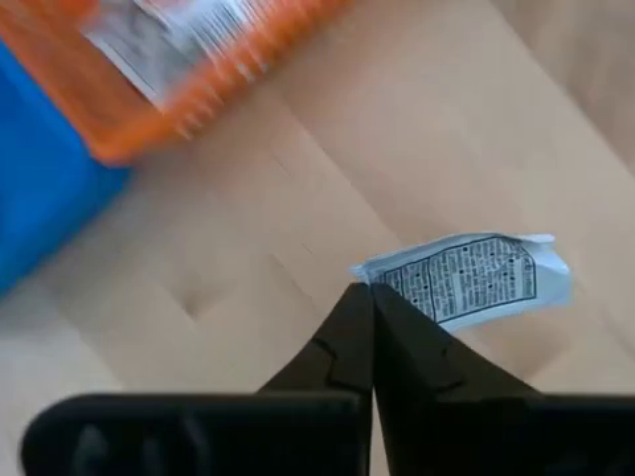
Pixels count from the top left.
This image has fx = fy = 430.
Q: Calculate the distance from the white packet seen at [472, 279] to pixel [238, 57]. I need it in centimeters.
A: 10.2 centimeters
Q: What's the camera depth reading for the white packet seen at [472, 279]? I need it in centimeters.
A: 11.5 centimeters
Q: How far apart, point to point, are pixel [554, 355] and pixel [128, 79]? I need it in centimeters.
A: 22.0 centimeters
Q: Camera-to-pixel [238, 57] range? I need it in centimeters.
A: 14.3 centimeters
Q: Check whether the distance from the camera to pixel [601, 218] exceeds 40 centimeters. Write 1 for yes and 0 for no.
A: 0
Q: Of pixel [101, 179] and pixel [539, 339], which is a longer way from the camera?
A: Pixel [539, 339]
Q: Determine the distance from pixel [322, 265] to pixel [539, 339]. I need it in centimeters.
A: 9.9 centimeters
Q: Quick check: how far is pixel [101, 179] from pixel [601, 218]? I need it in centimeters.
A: 19.9 centimeters
